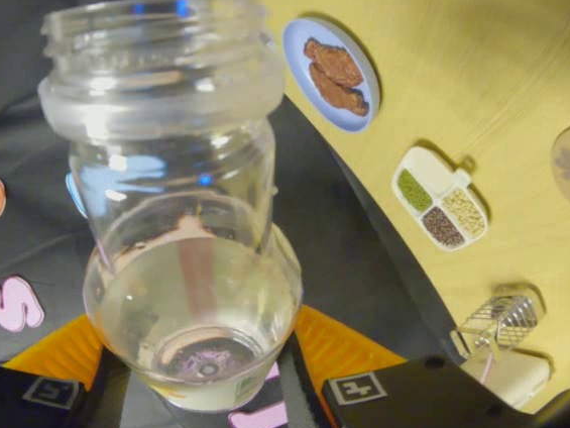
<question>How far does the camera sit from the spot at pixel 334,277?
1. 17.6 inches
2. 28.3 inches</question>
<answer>2. 28.3 inches</answer>
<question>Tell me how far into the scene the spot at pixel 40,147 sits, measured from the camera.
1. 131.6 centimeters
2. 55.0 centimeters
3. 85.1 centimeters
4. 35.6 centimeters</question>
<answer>3. 85.1 centimeters</answer>
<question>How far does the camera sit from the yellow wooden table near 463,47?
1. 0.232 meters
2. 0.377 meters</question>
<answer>1. 0.232 meters</answer>
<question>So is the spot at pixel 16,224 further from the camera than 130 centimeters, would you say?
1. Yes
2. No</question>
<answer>2. No</answer>
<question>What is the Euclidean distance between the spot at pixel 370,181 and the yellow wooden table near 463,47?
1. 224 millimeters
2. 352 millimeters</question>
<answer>2. 352 millimeters</answer>
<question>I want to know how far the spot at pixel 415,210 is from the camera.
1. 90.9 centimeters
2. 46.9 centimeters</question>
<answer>2. 46.9 centimeters</answer>
